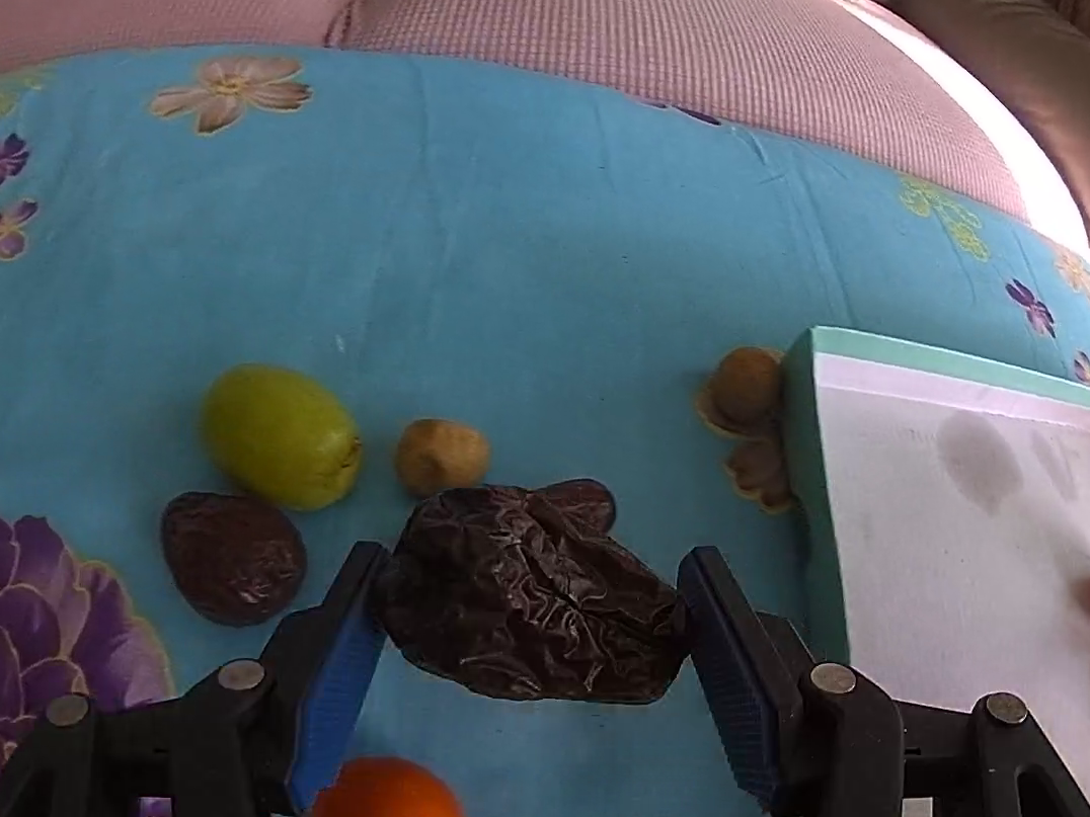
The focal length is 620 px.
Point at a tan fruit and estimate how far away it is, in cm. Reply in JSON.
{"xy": [437, 453], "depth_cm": 16.8}
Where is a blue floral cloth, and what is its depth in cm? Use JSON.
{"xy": [217, 251], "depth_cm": 21.2}
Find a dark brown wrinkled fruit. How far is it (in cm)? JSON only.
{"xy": [234, 553], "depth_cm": 13.4}
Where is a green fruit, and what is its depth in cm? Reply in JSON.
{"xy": [279, 434], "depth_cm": 15.1}
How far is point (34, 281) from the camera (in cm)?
18.8
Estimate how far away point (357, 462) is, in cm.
16.8
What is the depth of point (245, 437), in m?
0.150
